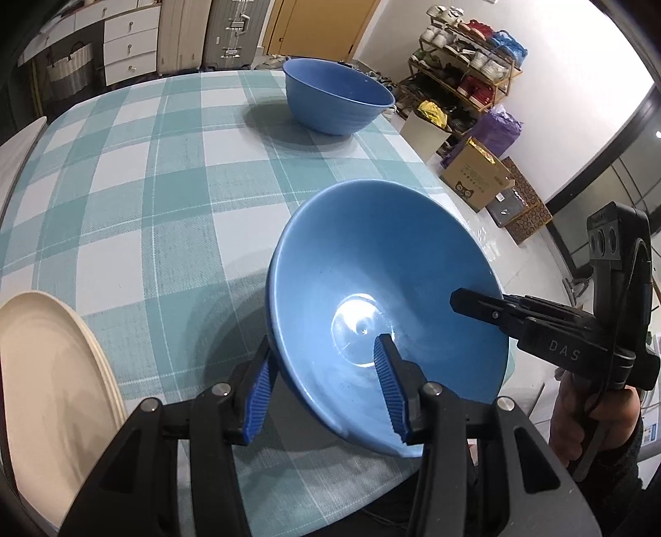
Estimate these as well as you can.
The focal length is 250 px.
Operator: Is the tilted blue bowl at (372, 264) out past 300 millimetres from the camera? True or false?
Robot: False
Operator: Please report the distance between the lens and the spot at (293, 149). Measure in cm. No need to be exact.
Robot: 30
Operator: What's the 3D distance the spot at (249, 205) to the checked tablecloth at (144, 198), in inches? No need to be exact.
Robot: 5
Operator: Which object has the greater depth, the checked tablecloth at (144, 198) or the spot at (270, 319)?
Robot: checked tablecloth at (144, 198)
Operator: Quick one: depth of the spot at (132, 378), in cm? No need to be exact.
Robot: 14
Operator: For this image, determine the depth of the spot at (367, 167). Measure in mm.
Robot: 336
